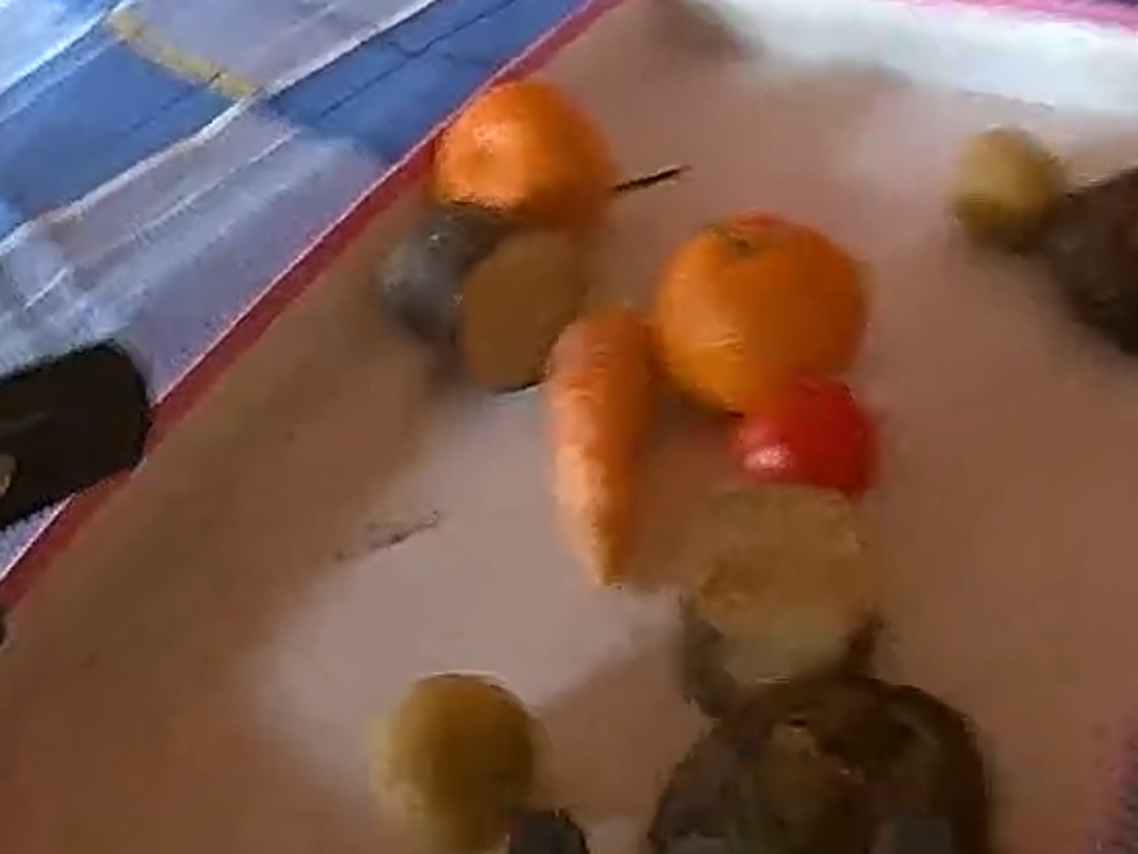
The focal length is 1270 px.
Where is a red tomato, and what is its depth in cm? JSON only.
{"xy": [809, 432], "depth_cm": 21.4}
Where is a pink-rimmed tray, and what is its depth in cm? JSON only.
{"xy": [132, 822], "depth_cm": 20.6}
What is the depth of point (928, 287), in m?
0.268
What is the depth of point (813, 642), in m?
0.187
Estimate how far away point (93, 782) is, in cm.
21.2
